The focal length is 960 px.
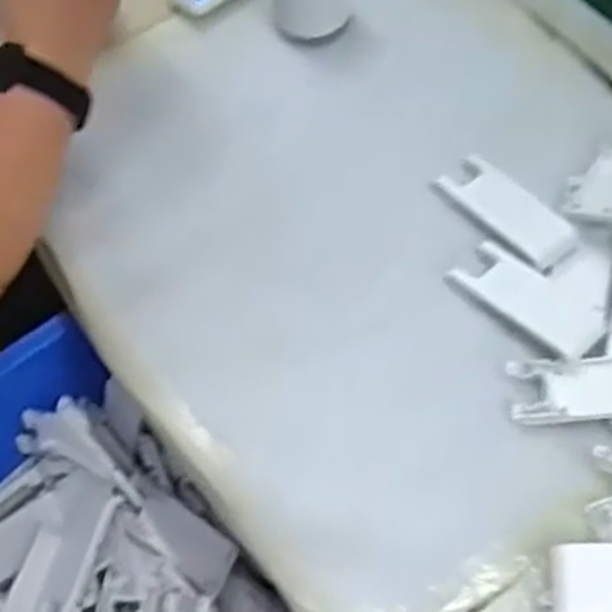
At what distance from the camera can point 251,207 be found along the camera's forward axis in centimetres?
66.1

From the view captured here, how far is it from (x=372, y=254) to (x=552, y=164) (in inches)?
5.40

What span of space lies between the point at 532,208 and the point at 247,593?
31.9cm

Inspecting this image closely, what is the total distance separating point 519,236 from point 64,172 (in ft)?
0.990

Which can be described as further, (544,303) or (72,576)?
(72,576)

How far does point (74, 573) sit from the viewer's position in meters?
0.676

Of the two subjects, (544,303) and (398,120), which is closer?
(544,303)

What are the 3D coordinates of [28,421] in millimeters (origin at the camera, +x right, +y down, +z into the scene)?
(-201, 84, 705)

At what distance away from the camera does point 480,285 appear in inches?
23.84

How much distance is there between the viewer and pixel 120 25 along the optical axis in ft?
2.565

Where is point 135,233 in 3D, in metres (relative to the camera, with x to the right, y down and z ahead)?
(-0.113, -0.048, 0.640)

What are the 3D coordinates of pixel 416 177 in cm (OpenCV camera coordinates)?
(7.6, -8.9, 66.2)

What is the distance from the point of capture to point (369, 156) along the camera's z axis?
0.672 metres

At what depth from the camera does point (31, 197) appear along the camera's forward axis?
0.601 metres

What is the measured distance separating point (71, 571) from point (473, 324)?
330 mm

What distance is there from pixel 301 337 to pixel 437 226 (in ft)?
0.392

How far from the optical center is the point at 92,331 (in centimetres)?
62.2

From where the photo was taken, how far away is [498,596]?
0.505m

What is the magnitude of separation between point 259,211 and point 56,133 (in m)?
0.141

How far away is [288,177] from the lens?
26.31 inches

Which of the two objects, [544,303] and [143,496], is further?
[143,496]
